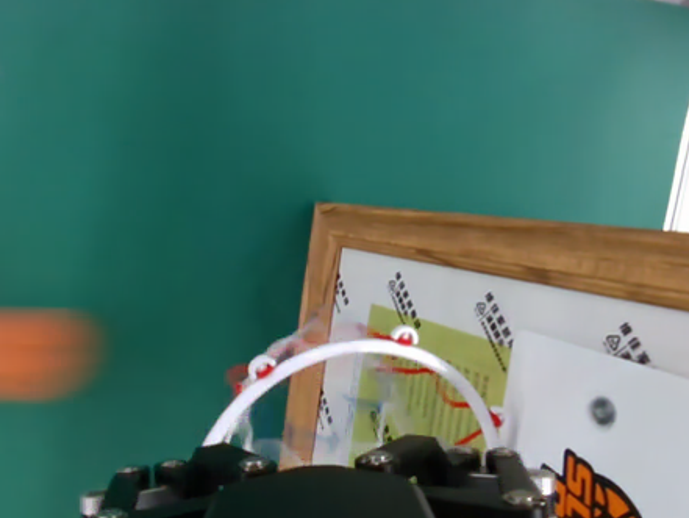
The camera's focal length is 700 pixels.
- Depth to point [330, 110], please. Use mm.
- 515mm
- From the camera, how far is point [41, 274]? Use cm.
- 48.7cm
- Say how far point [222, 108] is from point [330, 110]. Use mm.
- 78mm
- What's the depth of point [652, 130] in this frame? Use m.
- 0.559m
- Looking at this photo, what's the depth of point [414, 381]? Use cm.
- 40.0cm
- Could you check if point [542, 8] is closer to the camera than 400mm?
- no
